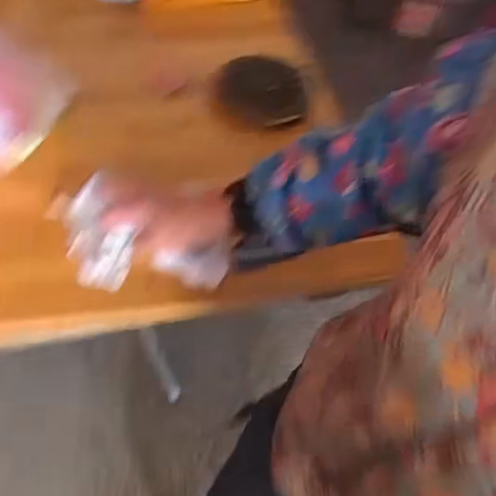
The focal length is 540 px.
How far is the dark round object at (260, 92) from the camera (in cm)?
76.1
